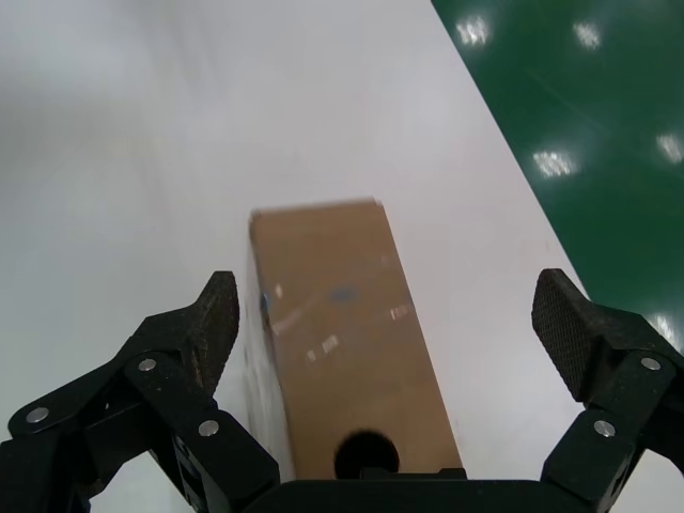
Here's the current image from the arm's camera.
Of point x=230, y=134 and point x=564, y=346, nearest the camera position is point x=564, y=346.
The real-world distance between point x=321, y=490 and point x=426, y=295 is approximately 14.6 in.
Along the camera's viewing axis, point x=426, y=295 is 16.9 in out.
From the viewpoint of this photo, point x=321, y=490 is 2.7 in away.
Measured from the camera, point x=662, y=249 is 19.1 in away.
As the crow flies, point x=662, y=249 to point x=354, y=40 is 16.6 in.
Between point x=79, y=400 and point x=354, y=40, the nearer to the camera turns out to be point x=79, y=400.
